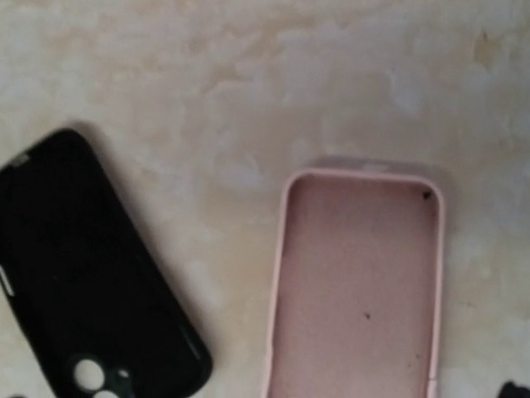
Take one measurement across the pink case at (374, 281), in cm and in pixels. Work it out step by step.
Actual size: about 7.6 cm
Edge pixels: (275, 277), (441, 285)
Size in the image = sqrt((441 - 275)^2 + (285 - 277)^2) = 166 px
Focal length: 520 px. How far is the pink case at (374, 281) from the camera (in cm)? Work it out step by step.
Depth = focal length * actual size / size in the image = 520 * 7.6 / 166 = 23.8 cm
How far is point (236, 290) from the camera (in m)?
0.242
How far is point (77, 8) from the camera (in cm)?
29.9
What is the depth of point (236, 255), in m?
0.247
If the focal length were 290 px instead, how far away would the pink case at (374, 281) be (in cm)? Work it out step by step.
Depth = focal length * actual size / size in the image = 290 * 7.6 / 166 = 13.3 cm
